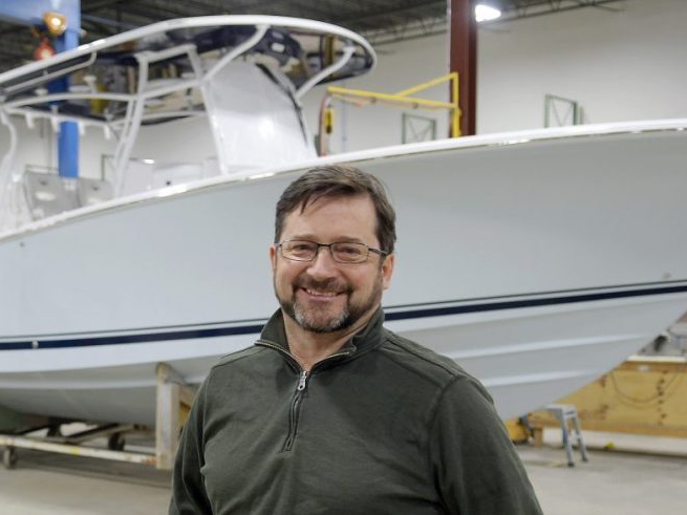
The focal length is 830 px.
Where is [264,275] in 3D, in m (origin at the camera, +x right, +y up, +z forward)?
(-0.34, -0.08, 3.59)

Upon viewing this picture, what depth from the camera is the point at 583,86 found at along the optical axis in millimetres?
13594

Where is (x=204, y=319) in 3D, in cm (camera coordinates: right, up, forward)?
(-63, -28, 377)

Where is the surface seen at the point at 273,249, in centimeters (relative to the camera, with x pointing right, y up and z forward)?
(-12, 1, 140)

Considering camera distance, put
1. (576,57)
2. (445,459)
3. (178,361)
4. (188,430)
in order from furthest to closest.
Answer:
1. (576,57)
2. (178,361)
3. (188,430)
4. (445,459)

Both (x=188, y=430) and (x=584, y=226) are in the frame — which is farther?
(x=584, y=226)

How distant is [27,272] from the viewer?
424cm

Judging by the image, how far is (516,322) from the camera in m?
3.50

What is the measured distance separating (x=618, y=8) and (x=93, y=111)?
33.7ft

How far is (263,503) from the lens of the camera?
122 cm

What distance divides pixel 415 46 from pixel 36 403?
41.1ft

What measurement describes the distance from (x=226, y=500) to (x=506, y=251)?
91.2 inches

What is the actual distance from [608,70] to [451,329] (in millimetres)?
11030

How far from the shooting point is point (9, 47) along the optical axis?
18.7m

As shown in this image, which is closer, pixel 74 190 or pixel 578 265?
pixel 578 265

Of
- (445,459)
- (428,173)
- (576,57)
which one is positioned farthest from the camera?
(576,57)

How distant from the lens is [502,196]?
3.31 meters

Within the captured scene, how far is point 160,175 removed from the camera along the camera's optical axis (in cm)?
483

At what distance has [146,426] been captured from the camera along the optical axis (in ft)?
18.2

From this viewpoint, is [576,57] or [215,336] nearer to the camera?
[215,336]

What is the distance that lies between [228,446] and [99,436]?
440 centimetres

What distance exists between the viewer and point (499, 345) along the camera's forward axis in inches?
140

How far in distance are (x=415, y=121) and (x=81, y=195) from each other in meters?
10.2
